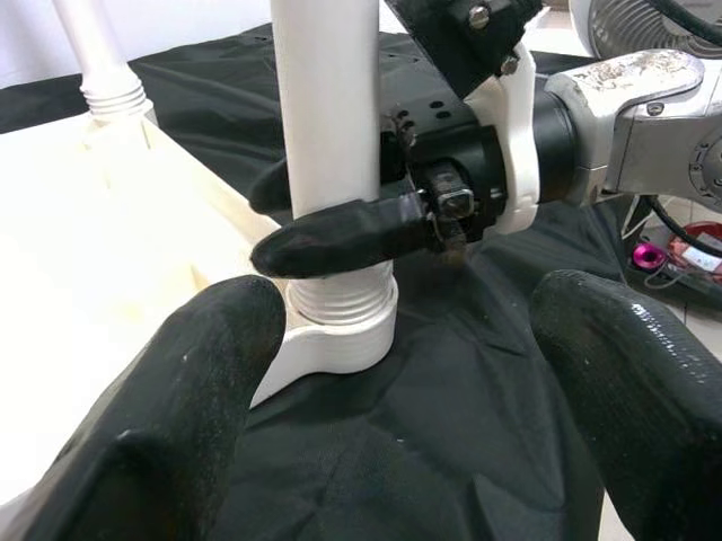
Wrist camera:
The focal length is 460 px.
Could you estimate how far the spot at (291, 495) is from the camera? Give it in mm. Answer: 165 mm.
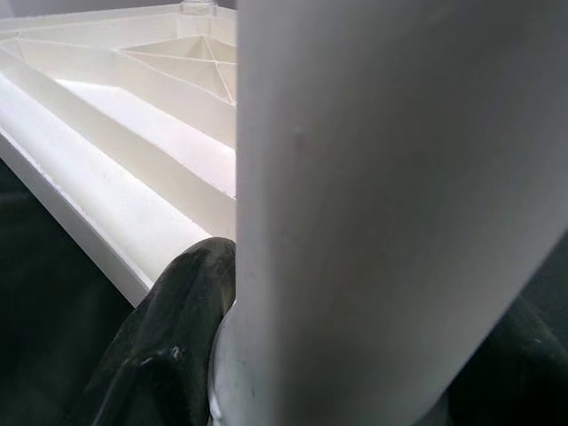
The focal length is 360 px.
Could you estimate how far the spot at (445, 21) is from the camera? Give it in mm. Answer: 41 mm.
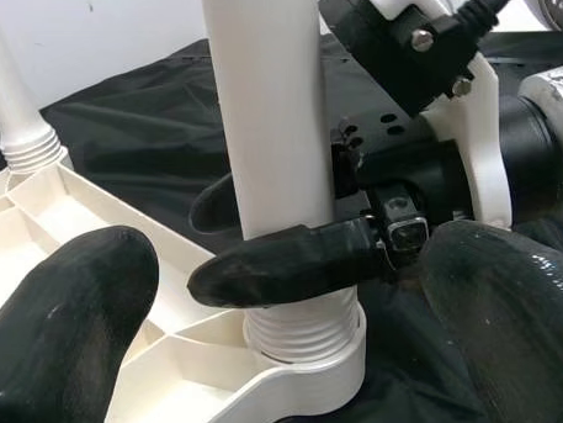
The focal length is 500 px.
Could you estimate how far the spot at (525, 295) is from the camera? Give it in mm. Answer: 72 mm.
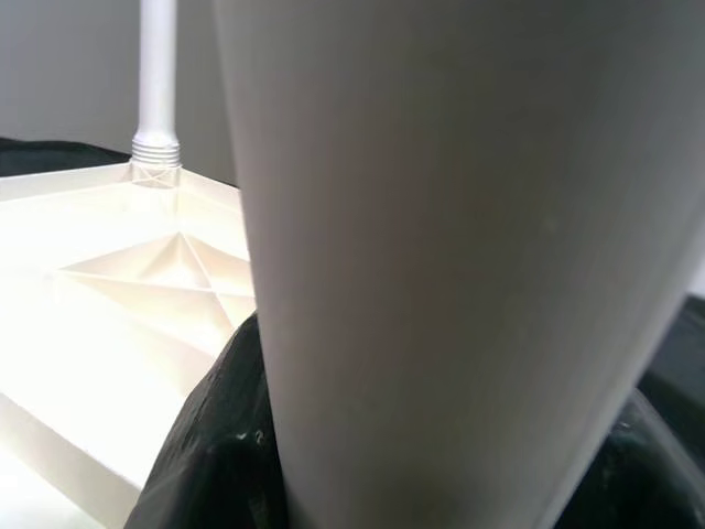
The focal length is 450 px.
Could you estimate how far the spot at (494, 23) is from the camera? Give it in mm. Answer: 39 mm.
